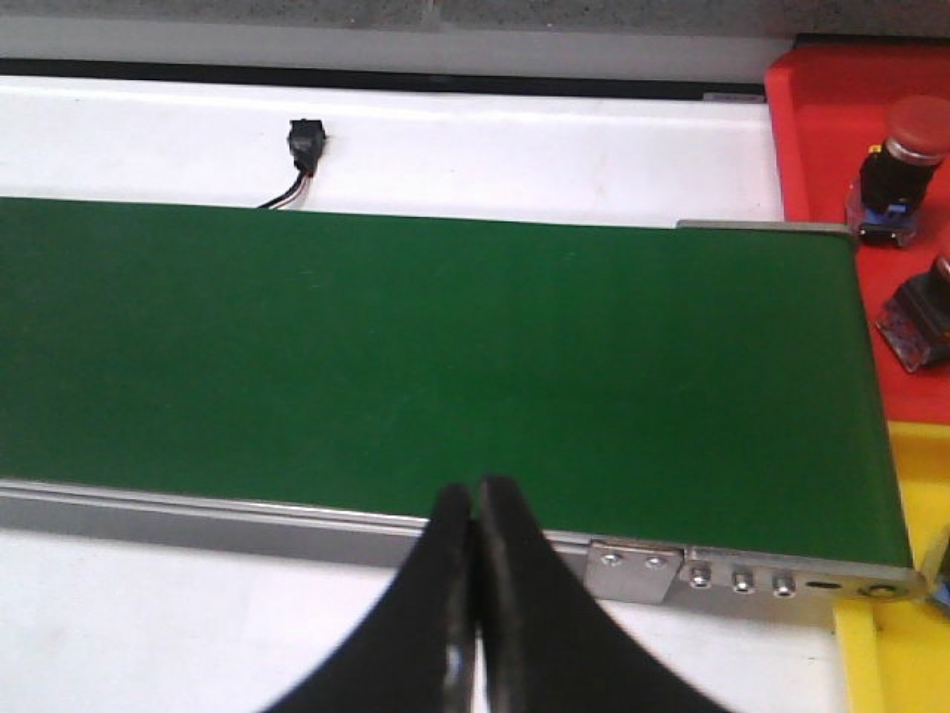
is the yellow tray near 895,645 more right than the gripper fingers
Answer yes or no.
Yes.
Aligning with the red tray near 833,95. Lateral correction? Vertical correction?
22.1 centimeters to the right and 5.2 centimeters up.
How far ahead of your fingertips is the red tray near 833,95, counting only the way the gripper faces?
About 38.8 centimeters, forward only.
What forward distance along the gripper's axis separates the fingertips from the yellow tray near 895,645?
Roughly 14.1 centimeters ahead of the tips.
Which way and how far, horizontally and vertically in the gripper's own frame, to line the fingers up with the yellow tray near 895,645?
Shift 16.9 centimeters to the right and 15.1 centimeters down.
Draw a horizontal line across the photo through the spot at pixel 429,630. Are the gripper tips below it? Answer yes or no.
No.
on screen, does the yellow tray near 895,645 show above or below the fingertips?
In the photo, the yellow tray near 895,645 is below the fingertips.
